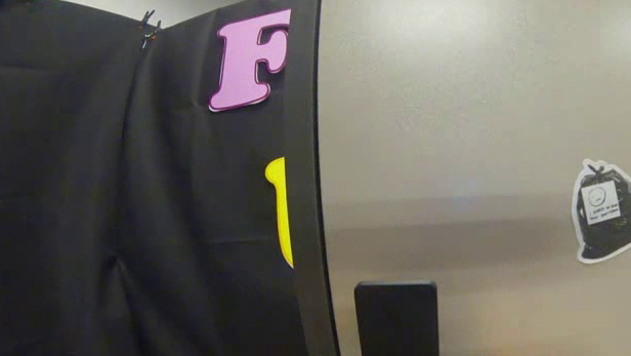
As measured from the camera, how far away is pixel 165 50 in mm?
974

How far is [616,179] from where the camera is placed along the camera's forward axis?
0.333 feet

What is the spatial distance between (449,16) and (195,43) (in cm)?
103.0

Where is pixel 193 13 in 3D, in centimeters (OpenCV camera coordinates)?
(-48.1, -66.9, 98.5)

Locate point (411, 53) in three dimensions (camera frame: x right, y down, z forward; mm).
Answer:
(40, -67, 140)

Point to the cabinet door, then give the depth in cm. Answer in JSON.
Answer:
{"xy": [548, 190], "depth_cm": 11.4}

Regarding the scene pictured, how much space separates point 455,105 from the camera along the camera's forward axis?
13.1 cm

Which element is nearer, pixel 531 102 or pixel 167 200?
pixel 531 102

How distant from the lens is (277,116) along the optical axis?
861 millimetres

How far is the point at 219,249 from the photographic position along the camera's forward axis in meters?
0.842

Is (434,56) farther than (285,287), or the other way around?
(285,287)

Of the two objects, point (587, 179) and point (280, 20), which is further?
point (280, 20)

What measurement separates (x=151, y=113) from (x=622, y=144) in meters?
1.093

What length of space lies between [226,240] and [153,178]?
0.320 meters

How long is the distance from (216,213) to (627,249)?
34.03 inches

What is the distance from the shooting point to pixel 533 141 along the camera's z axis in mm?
118

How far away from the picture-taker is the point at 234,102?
89.0cm

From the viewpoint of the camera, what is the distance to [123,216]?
885 mm
